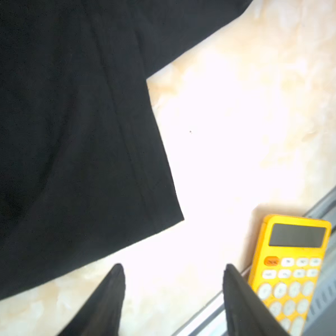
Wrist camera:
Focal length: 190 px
Query: Along the approach direction, how far is the yellow calculator located at (288, 262) past the fingertips? In inches, please. Leave out the unit.
Result: 2.4
Query: How far left/right must the TCP travel to sit in line with the yellow calculator located at (288, 262)? In inches, please.
Result: right by 4.5
Query: left or right to line up w/ the black garment located at (27, 146)?
Result: left
Query: Estimate how much forward motion is left before the fingertips draw even with the black garment located at (27, 146). In inches, please. Leave out the unit.
Result: 1.9
Query: Up or down, and how much, to bring the fingers in line with the black garment located at (27, 146) in the wrist camera picture? In inches, please.
Result: up by 1.9
